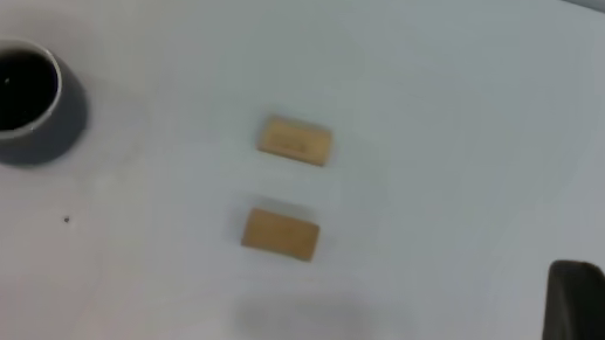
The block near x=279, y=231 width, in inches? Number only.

1.2

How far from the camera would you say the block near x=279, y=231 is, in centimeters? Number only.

59.3

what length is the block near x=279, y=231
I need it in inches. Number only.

2.4

